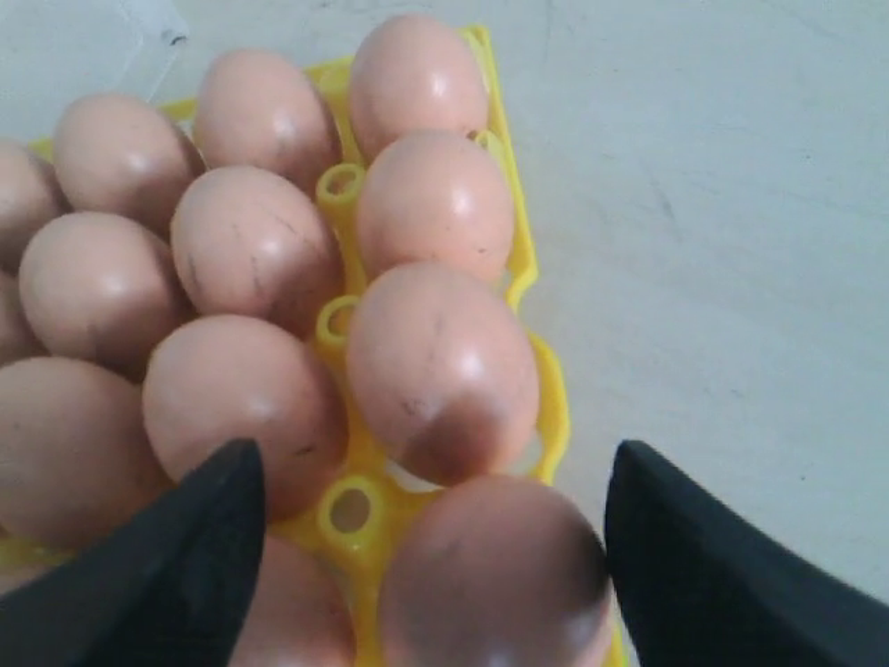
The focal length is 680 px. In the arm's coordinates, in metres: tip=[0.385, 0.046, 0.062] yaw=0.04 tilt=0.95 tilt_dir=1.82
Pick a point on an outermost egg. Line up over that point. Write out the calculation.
Outermost egg: at (486, 577)
Where the gripper would land: (441, 489)
Gap right in the picture ~ 0.008 m
Gap up in the picture ~ -0.016 m
Picture right, in the arm's axes = (cos(yaw), sin(yaw)) = (cos(0.04), sin(0.04)) = (0.999, 0.040)
Picture up, in the arm's axes = (-sin(yaw), cos(yaw)) = (-0.040, 0.999)
Move = gap right * picture right + gap up * picture up = 0.008 * (0.999, 0.040) + (-0.016) * (-0.040, 0.999) = (0.009, -0.016) m
New position = tip + move = (0.385, 0.046) + (0.009, -0.016) = (0.394, 0.030) m
Length of the move = sqrt(0.009**2 + (-0.016)**2) = 0.018 m
Lined up to begin with (within 0.02 m)? 0.018 < 0.02, so yes
